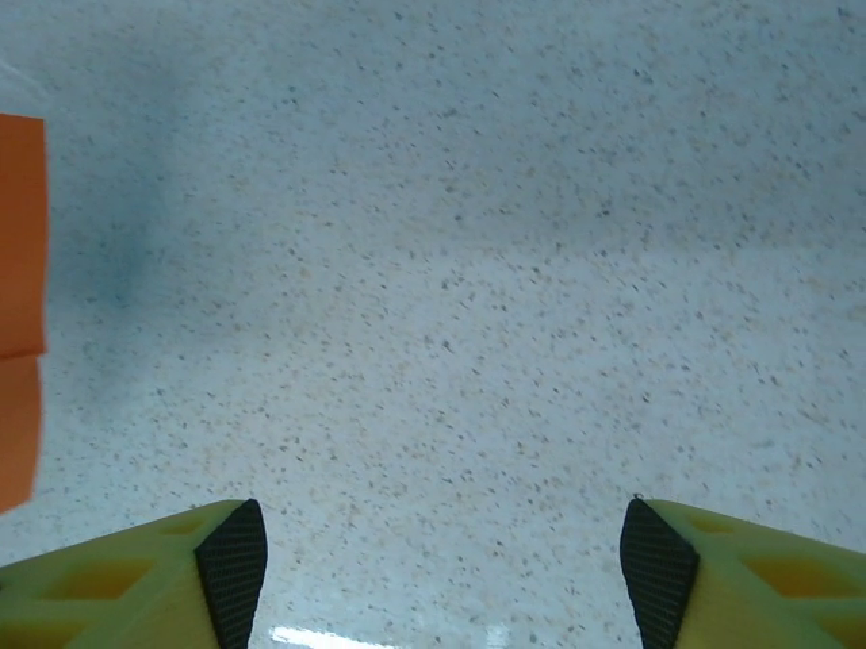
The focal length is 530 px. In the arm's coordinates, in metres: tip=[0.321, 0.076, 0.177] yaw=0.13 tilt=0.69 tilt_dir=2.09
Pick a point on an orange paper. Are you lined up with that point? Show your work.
Orange paper: pixel (22, 134)
Spot straight below the gripper: (549, 459)
Error right in the image ~ -0.201 m
Error up in the image ~ 0.140 m
Image right, in the arm's axes = (cos(yaw), sin(yaw)) = (cos(0.13), sin(0.13)) = (0.992, 0.130)
Image up, in the arm's axes = (-sin(yaw), cos(yaw)) = (-0.130, 0.992)
Move = error right * image right + error up * image up = -0.201 * (0.992, 0.130) + 0.140 * (-0.130, 0.992) = (-0.218, 0.113) m
Target = tip + move = (0.321, 0.076) + (-0.218, 0.113) = (0.103, 0.189) m
Distance to move = sqrt((-0.218)**2 + 0.113**2) = 0.246 m
Lined up (within 0.02 m)? 0.246 >= 0.02, so no
